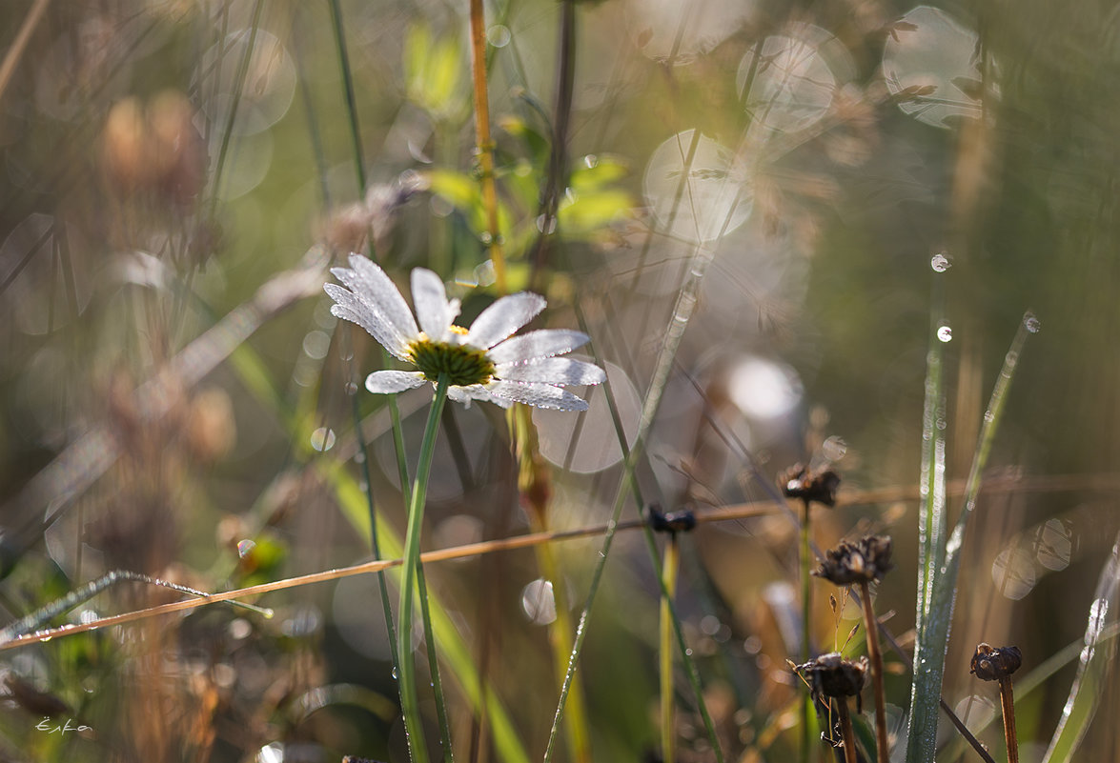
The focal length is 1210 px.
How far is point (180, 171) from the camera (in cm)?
22.2
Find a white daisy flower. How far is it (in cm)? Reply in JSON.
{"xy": [460, 346], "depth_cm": 18.1}
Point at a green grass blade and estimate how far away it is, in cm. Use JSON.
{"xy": [946, 577], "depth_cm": 17.1}
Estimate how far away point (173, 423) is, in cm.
20.5
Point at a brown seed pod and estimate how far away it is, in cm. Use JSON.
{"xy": [857, 561], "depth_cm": 16.3}
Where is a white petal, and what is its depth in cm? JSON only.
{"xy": [551, 371], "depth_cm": 17.4}
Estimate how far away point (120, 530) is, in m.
0.196
